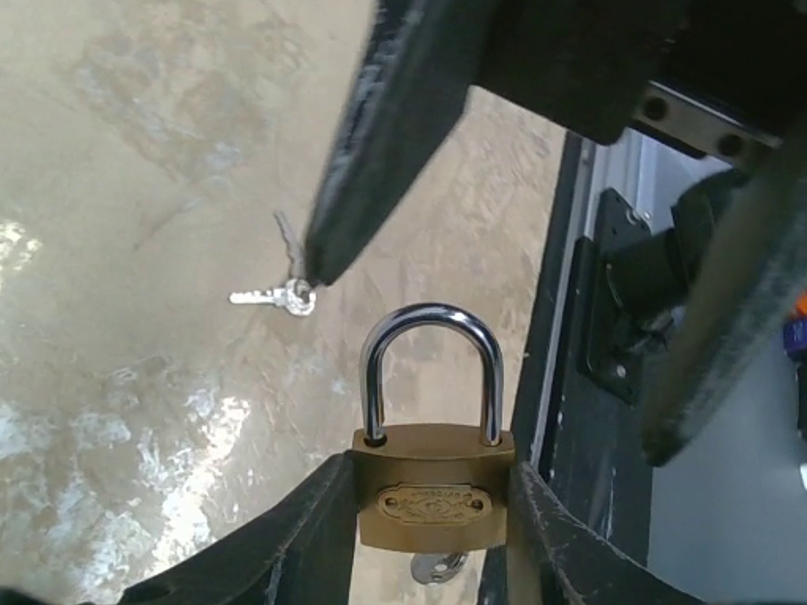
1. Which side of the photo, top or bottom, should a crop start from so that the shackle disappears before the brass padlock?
Top.
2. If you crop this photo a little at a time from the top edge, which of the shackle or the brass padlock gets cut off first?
The shackle.
